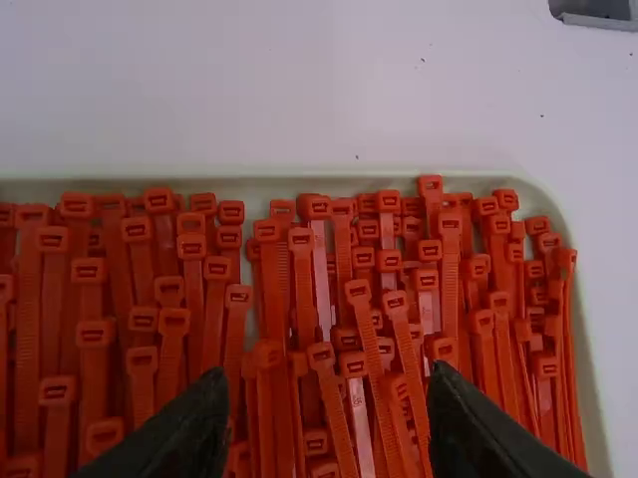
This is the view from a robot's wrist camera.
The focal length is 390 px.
camera to point (65,45) distance pls
(A) 143 mm (B) 228 mm
A

Point (330,32) to point (563,286), how far?
(A) 153 mm (B) 86 mm
A

Compute the depth of point (207,420) in camera coordinates.
(A) 22 mm (B) 41 mm (C) 12 mm (D) 77 mm
D

depth check: point (563,286) vs point (191,192), which is farther
(A) point (191,192) (B) point (563,286)
B

Distance from camera: which is greater, point (423,91) or point (108,89)?
(A) point (423,91) (B) point (108,89)
A

